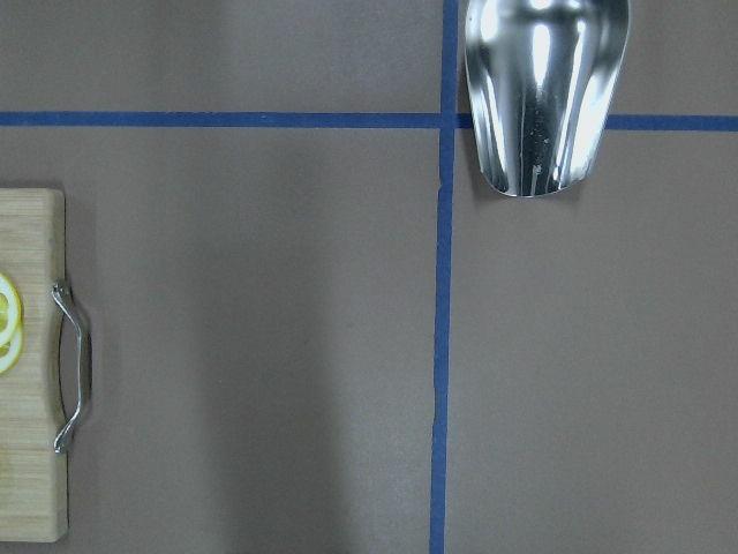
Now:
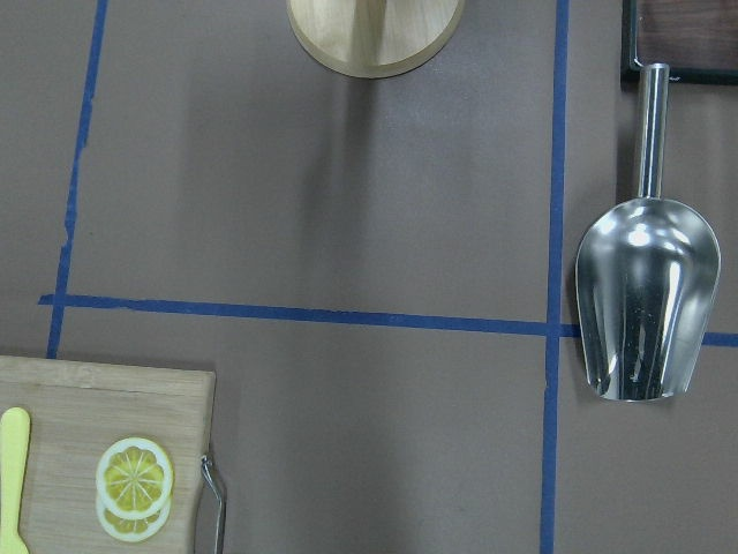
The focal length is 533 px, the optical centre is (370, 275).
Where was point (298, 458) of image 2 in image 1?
[166, 282]
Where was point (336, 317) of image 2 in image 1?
[198, 121]
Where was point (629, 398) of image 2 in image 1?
[528, 193]
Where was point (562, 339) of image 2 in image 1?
[458, 131]
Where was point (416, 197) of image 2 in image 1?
out of view
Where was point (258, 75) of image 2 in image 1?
out of view
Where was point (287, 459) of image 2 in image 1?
[154, 284]
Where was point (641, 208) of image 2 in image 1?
out of view
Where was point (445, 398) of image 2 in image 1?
[328, 206]
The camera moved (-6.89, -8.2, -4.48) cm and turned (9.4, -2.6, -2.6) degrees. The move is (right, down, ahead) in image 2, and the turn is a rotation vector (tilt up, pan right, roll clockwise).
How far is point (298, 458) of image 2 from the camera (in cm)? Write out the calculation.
In image 1: (166, 282)
Lens distortion: small
Corrected for the turn = (166, 282) rotated by (-9.4, 2.6, 2.6) degrees = (189, 361)
Disparity in x = 189 − 298 = -109 px
Pixels from centre = 189 − 370 = -181 px
Depth = (focal length × move right − pixels from centre × move ahead) ÷ disparity = (533 × (-6.89) − (-181) × (-4.48)) ÷ (-109) = (-3672.37 − 810.88) ÷ (-109) = -4483.25 ÷ (-109) = 41.1 cm
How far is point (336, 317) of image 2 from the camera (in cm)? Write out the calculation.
In image 1: (198, 121)
Lens distortion: small
Corrected for the turn = (198, 121) rotated by (-9.4, 2.6, 2.6) degrees = (234, 207)
Disparity in y = 207 − 317 = -110 px
Pixels from centre = 207 − 275 = -68 px
Depth = (focal length × move down − pixels from centre × move ahead) ÷ disparity = (533 × (-8.2) − (-68) × (-4.48)) ÷ (-110) = (-4370.6 − 304.64) ÷ (-110) = -4675.24 ÷ (-110) = 42.5 cm
